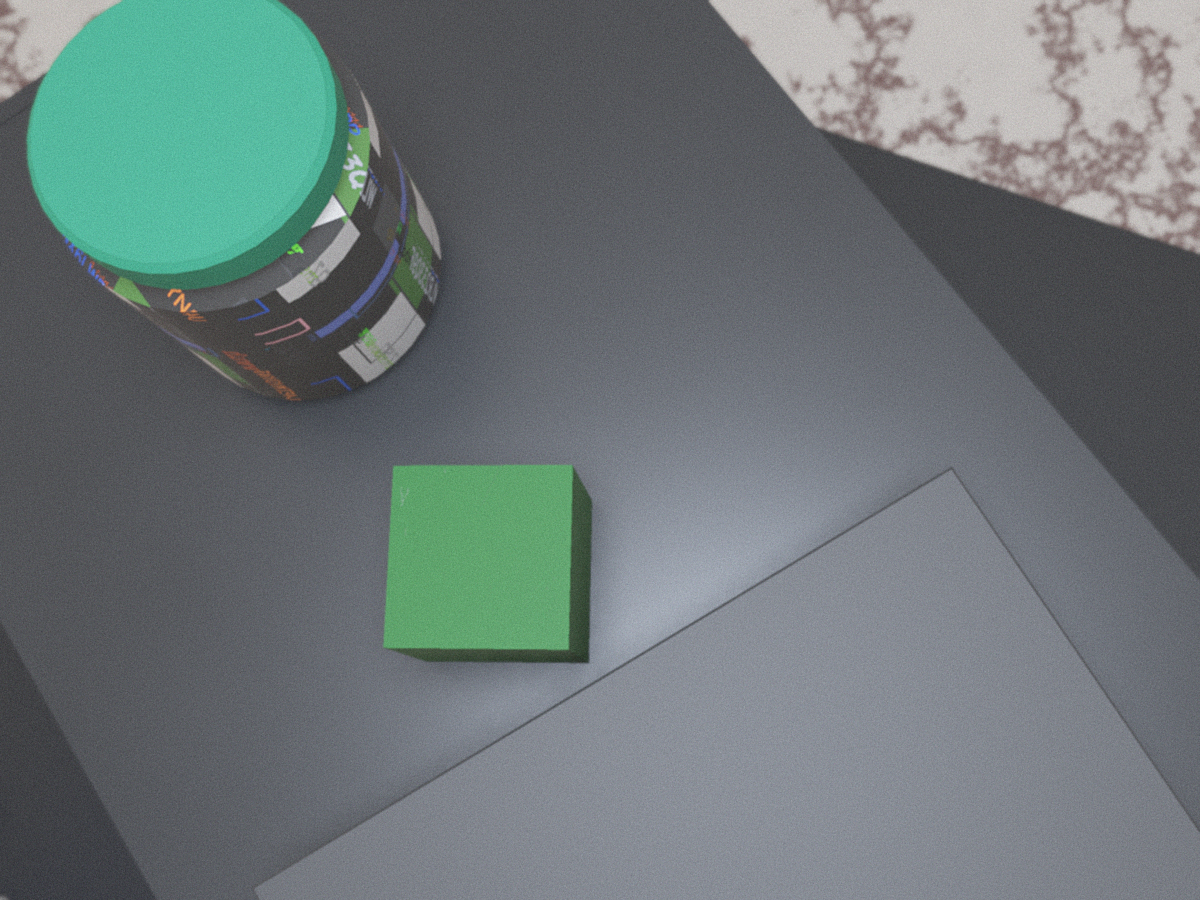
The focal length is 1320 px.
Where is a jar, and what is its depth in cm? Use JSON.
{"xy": [236, 192], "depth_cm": 32.2}
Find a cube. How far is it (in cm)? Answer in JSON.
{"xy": [489, 564], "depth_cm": 35.6}
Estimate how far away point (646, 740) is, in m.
0.35
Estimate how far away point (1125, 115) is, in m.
1.54
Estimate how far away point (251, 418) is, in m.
0.43
